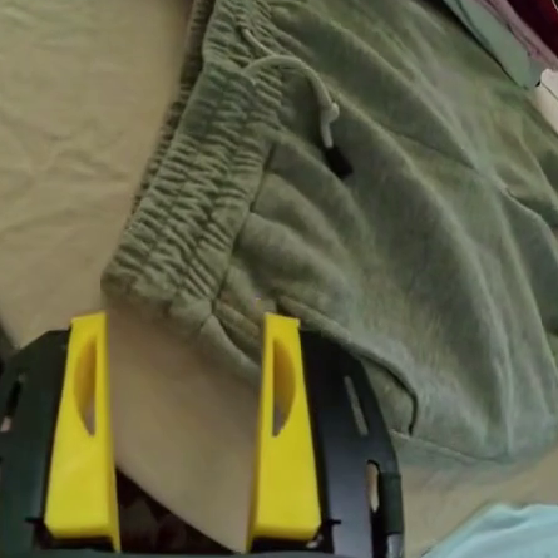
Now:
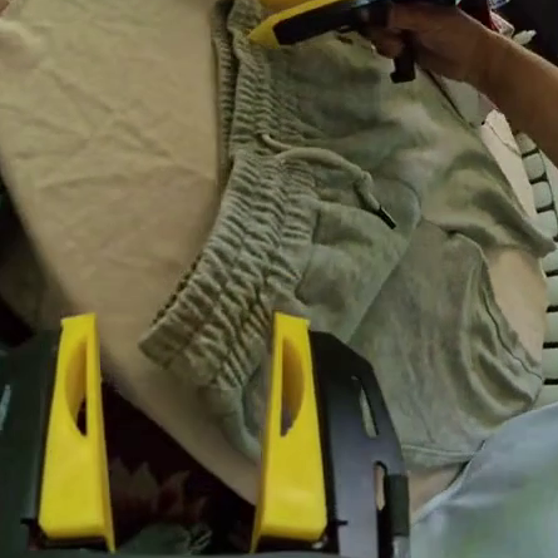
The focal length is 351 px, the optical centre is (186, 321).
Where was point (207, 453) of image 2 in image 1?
[180, 508]
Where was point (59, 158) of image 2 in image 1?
[4, 201]
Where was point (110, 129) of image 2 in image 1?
[58, 160]
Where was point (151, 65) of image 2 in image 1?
[105, 78]
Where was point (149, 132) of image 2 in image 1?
[101, 155]
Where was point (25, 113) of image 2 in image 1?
out of view
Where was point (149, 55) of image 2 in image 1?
[104, 67]
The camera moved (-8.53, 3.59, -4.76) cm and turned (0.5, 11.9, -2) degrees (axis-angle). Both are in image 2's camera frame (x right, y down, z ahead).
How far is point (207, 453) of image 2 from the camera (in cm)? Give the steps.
Same point in image 1: (180, 508)
Lens distortion: too large to triangulate
Depth: about 30.8 cm
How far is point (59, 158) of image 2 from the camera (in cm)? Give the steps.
Same point in image 1: (4, 201)
Lens distortion: too large to triangulate
Depth: about 26.4 cm
